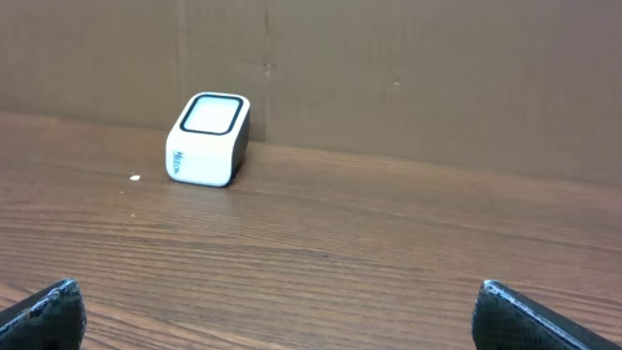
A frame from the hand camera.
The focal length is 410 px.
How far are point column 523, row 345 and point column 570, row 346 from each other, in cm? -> about 1.3 cm
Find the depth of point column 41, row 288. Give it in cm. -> about 33.7 cm
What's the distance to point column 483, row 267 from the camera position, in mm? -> about 416 mm
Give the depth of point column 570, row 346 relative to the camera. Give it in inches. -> about 2.8 in
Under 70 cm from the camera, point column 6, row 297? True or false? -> true
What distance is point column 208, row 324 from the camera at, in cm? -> about 32.2 cm
